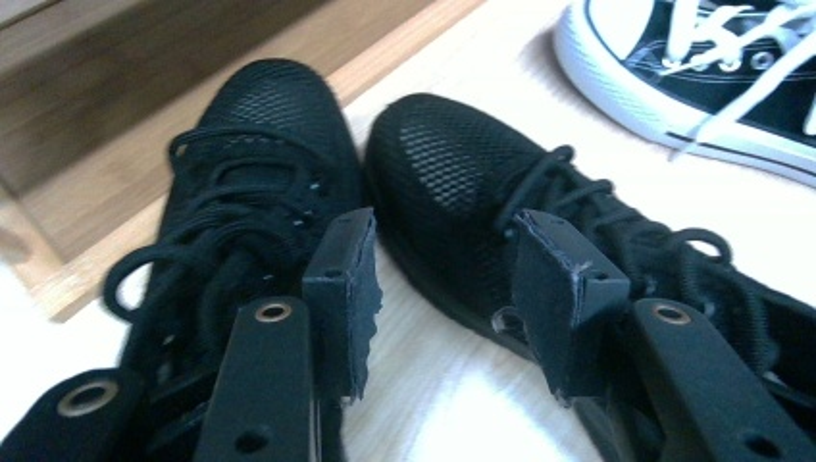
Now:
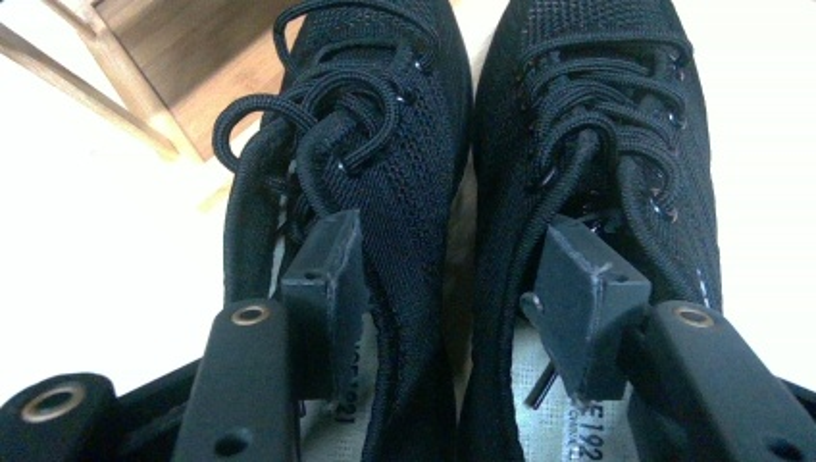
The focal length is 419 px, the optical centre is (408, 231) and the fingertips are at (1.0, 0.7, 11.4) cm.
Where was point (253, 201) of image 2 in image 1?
[147, 346]
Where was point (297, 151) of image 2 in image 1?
[193, 295]
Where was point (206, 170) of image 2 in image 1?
[69, 272]
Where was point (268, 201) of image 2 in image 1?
[159, 345]
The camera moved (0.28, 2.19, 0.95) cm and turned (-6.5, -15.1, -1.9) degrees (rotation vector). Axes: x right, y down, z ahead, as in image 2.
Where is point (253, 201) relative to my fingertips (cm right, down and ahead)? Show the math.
Same point in image 1: (147, 346)
Lens distortion: small
With the camera's turn undone = (147, 346) rotated by (6.5, 15.1, 1.9) degrees = (283, 280)
Shift in y = 280 - 201 = 79 px
Pixels from centre = 280 - 231 = 49 px
Depth = (focal length * move down - pixels from centre * move ahead) / shift = (419 * 2.19 - 49 * 0.95) / 79 = (917.61 - 46.55) / 79 = 871.06 / 79 = 11.0 cm
Right of the camera = (x - centre x) * depth / focal length = (253 - 408) * 11.0 / 419 = -4.1 cm
Down from the camera = (y - centre y) * depth / focal length = (201 - 231) * 11.0 / 419 = -0.8 cm
From the fingertips = (right, down, depth) - fingertips = (-4.1, -0.8, 11.0) - (1.0, 0.7, 11.4) = (-5.1, -1.5, -0.4) cm
Would closing now pinch that exact spot? no
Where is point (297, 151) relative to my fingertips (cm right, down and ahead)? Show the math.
Same point in image 1: (193, 295)
Lens distortion: small
With the camera's turn undone = (193, 295) rotated by (6.5, 15.1, 1.9) degrees = (319, 238)
Shift in y = 238 - 151 = 87 px
Pixels from centre = 238 - 231 = 7 px
Depth = (focal length * move down - pixels from centre * move ahead) / shift = (419 * 2.19 - 7 * 0.95) / 87 = (917.61 - 6.65) / 87 = 910.96 / 87 = 10.5 cm
Right of the camera = (x - centre x) * depth / focal length = (297 - 408) * 10.5 / 419 = -2.8 cm
Down from the camera = (y - centre y) * depth / focal length = (151 - 231) * 10.5 / 419 = -2.0 cm
From the fingertips = (right, down, depth) - fingertips = (-2.8, -2.0, 10.5) - (1.0, 0.7, 11.4) = (-3.8, -2.7, -0.9) cm
Would closing now pinch that exact spot? no
